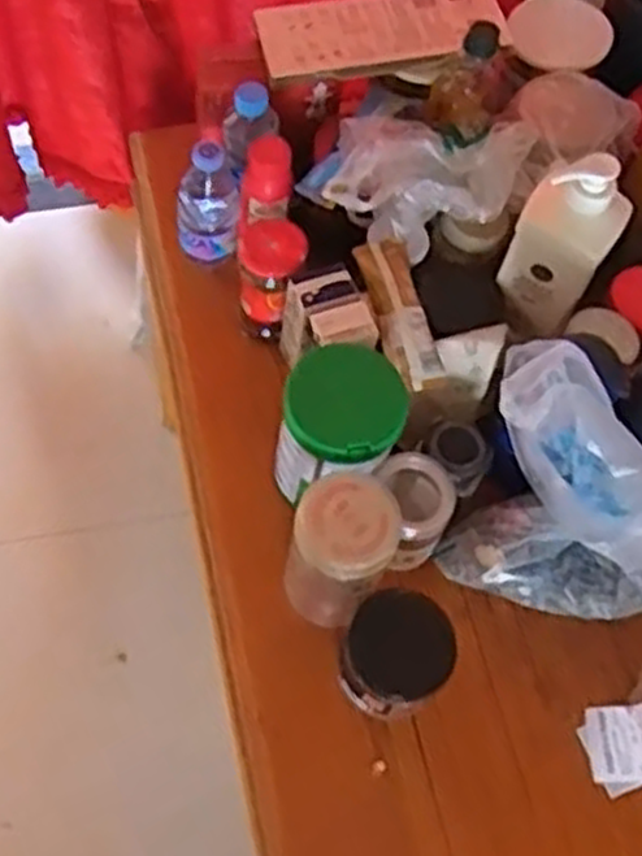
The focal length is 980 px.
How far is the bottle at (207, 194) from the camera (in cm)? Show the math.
Opposite edges: (212, 140), (203, 264)
Actual size ≈ 13.1 cm
Size in the image = √((212 - 203)² + (264 - 140)²) = 124 px
Depth = focal length × actual size / size in the image = 980 × 13.1 / 124 = 103.5 cm
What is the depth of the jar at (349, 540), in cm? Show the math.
Opposite edges: (341, 472), (341, 628)
Actual size ≈ 13.0 cm
Size in the image = 628 - 472 = 156 px
Depth = focal length × actual size / size in the image = 980 × 13.0 / 156 = 81.7 cm
